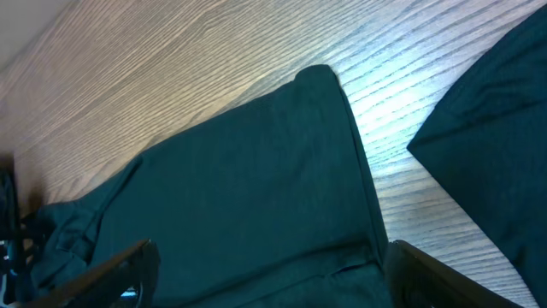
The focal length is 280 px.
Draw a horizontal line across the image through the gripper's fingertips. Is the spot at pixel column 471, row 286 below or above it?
below
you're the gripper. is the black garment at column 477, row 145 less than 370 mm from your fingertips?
yes
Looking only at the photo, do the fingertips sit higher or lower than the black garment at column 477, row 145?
lower
